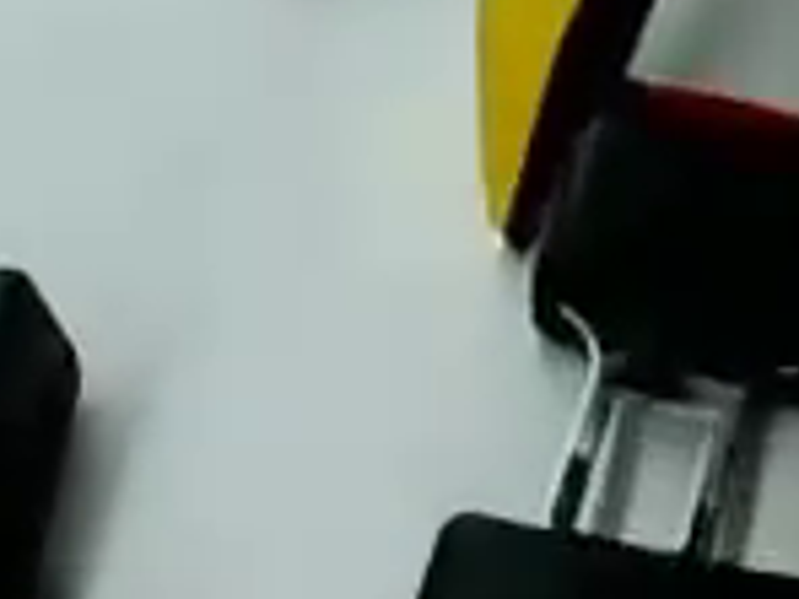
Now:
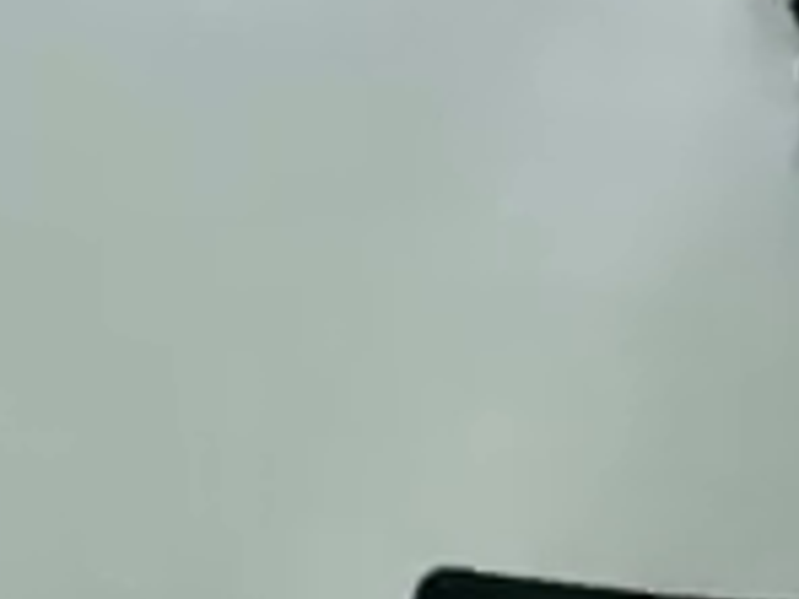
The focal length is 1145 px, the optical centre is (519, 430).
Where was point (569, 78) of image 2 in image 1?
out of view
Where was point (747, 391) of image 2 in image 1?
[143, 130]
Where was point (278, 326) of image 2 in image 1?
out of view
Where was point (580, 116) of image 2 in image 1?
out of view
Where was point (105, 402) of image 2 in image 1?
out of view
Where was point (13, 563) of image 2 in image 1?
out of view
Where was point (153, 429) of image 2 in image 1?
out of view
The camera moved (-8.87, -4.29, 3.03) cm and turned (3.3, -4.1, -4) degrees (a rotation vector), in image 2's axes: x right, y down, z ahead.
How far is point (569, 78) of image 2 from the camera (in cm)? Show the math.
In image 1: out of view, so can't triangulate
Estimated depth ≈ 23.2 cm
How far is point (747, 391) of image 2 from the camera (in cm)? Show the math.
In image 1: (143, 130)
Lens distortion: too large to triangulate
Estimated depth ≈ 17.9 cm
